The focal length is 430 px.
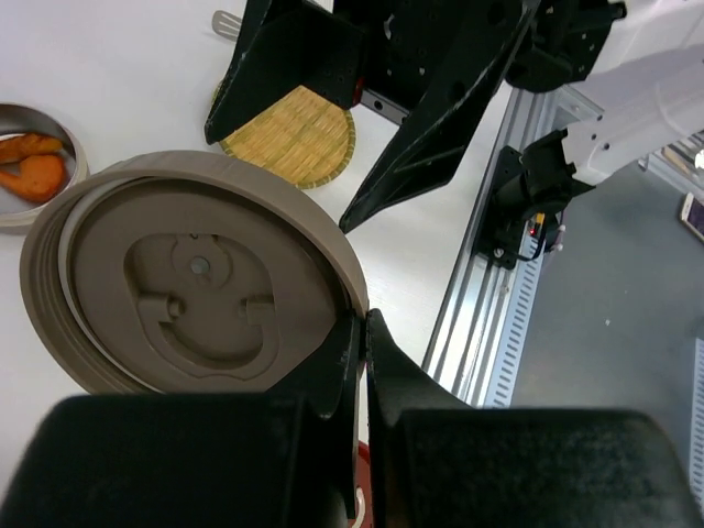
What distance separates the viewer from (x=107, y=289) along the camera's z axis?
0.142 metres

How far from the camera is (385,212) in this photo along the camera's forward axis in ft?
1.861

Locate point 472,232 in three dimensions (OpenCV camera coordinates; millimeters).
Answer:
(164, -46, 612)

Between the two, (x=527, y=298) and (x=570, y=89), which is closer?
(x=527, y=298)

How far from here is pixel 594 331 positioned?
2.133 ft

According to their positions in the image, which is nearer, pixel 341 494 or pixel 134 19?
pixel 341 494

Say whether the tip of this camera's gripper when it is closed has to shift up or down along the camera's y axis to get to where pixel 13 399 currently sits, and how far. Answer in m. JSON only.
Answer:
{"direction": "down", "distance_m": 0.100}

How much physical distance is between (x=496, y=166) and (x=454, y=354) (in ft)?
0.994

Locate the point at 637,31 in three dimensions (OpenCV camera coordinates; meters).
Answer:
(0.188, -0.157, 0.286)

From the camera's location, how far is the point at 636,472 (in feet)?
0.099

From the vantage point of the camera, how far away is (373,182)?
19.7 cm

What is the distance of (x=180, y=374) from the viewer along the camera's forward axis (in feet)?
0.528

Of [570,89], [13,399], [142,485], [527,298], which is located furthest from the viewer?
[570,89]

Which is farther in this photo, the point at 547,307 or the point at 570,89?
the point at 570,89

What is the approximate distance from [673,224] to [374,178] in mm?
838

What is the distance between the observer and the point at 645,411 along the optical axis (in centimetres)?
64.7

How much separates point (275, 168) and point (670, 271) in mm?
712

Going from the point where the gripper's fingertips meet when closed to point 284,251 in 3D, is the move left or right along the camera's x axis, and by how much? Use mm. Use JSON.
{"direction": "left", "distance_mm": 23}

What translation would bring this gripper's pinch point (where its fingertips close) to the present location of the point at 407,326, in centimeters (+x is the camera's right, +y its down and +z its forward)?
(6.1, 5.7, 38.8)

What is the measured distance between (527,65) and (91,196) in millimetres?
274

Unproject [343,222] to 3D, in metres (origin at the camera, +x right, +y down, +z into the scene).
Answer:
(-0.007, -0.020, 0.202)

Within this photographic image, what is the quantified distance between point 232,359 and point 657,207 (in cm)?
88.3

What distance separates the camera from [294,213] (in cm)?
12.1

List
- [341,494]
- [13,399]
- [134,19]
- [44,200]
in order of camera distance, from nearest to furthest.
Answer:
[341,494], [13,399], [44,200], [134,19]

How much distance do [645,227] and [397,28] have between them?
74.1 centimetres

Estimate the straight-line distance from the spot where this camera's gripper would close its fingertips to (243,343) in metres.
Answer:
0.044

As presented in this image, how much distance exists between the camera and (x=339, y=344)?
0.108 meters
